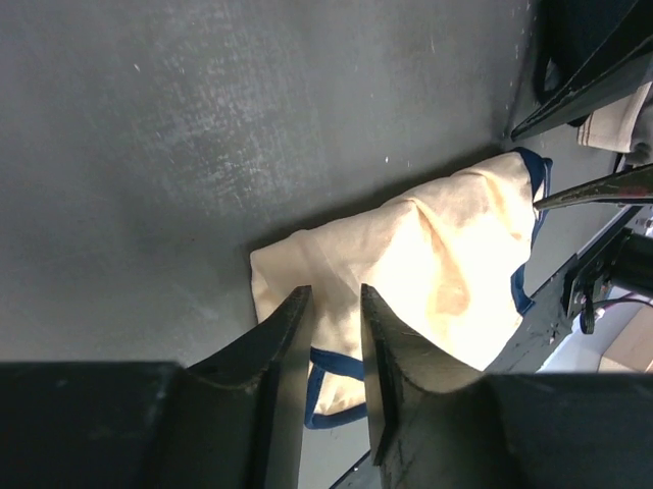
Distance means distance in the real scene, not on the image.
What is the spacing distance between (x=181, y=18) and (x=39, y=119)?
4.7 cm

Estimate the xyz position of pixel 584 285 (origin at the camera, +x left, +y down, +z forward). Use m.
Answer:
(-0.260, 0.042, 0.407)

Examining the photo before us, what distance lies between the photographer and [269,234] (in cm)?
15.7

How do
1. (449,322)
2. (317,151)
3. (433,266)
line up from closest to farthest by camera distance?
(317,151) → (433,266) → (449,322)

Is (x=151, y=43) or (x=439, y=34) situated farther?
(x=439, y=34)

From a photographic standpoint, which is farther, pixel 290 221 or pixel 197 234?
pixel 290 221

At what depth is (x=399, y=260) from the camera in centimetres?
17.0

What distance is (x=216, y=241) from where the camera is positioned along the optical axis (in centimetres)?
14.3

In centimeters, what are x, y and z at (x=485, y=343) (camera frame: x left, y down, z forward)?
(-10.1, 6.5, 26.0)

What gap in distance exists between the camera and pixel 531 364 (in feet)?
1.316

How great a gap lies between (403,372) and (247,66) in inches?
4.21

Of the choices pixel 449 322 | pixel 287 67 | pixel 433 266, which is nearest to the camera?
pixel 287 67

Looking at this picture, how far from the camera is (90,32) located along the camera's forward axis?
0.330 ft

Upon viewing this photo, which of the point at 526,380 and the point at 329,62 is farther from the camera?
the point at 329,62

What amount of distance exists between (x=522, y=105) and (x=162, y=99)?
211mm

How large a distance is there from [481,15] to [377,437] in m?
0.193

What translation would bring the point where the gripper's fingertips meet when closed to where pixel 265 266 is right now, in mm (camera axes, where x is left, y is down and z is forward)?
(26, -11, 2)

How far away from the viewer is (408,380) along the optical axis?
6.5 cm

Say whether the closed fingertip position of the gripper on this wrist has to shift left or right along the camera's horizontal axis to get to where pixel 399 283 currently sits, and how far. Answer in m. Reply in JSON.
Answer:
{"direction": "right", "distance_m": 0.029}

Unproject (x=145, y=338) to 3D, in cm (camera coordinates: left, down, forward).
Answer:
(6.5, 3.3, 13.9)

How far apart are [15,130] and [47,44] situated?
0.023m

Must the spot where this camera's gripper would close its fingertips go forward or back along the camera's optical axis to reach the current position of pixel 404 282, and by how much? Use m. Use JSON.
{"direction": "forward", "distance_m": 0.031}

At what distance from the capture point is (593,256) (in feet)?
1.328

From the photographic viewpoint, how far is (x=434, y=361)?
0.079m

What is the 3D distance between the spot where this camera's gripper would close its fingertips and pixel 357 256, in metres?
0.018

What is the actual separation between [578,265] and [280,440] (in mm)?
412

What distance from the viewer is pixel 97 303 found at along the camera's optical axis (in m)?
0.124
